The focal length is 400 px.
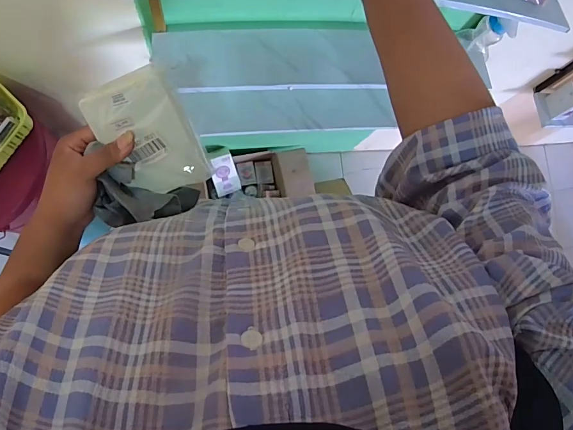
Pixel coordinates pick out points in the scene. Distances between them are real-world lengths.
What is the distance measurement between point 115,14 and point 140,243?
1.413 ft

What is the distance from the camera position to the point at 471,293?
0.207m

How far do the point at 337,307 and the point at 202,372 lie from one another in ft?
0.267

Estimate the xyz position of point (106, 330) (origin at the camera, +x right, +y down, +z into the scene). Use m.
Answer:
(-0.097, 0.068, 0.199)

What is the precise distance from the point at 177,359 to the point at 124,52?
563 millimetres

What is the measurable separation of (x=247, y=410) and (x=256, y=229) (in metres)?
0.142

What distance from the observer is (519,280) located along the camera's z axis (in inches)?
8.31

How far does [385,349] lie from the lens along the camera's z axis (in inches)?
7.47

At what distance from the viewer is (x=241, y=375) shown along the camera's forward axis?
0.185 meters

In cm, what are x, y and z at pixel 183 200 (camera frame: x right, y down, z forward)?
(-11.2, -1.5, 41.9)

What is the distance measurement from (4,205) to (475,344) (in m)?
0.748

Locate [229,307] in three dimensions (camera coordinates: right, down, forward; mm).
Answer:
(-31, 54, 223)

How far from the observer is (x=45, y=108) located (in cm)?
65.1

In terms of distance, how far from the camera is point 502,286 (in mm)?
221

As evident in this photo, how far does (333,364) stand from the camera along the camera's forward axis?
19.2 cm

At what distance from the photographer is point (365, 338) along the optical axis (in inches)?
7.73

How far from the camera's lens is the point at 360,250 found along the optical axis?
251 mm
